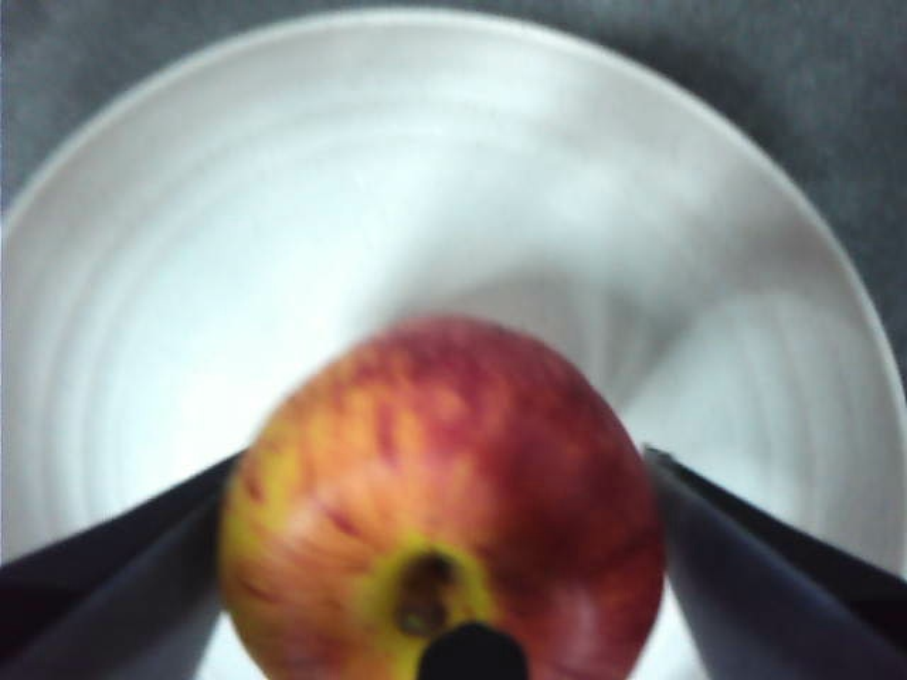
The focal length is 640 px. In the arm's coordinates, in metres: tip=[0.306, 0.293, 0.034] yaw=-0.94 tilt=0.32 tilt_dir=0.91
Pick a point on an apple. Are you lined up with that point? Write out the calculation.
Apple: pixel (441, 496)
Where the gripper would land: (463, 461)
Gap right in the picture ≈ 0.001 m
Gap up in the picture ≈ 0.008 m, ignoring height (the point only appears below the landing spot because of the viewpoint)
Picture right, in the arm's axes = (cos(yaw), sin(yaw)) = (cos(-0.94), sin(-0.94)) = (0.590, -0.808)
Picture up, in the arm's axes = (-sin(yaw), cos(yaw)) = (0.808, 0.590)
Move = gap right × picture right + gap up × picture up = 0.001 × (0.590, -0.808) + 0.008 × (0.808, 0.590) = (0.007, 0.004) m
Goal = tip + move = (0.306, 0.293) + (0.007, 0.004) = (0.313, 0.297) m
Length of the move = √(0.007² + 0.004²) = 0.008 m
Lined up (within 0.02 m)? 0.008 < 0.02, so yes
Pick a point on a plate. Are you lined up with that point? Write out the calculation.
Plate: pixel (285, 213)
Where the gripper would land: (463, 461)
Gap right in the picture ≈ -0.040 m
Gap up in the picture ≈ 0.052 m
Picture right, in the arm's axes = (cos(yaw), sin(yaw)) = (cos(-0.94), sin(-0.94)) = (0.590, -0.808)
Picture up, in the arm's axes = (-sin(yaw), cos(yaw)) = (0.808, 0.590)
Move = gap right × picture right + gap up × picture up = -0.040 × (0.590, -0.808) + 0.052 × (0.808, 0.590) = (0.018, 0.063) m
Goal = tip + move = (0.306, 0.293) + (0.018, 0.063) = (0.324, 0.356) m
Length of the move = √(0.018² + 0.063²) = 0.066 m
Lined up (within 0.02 m)? 0.066 ≥ 0.02, so no
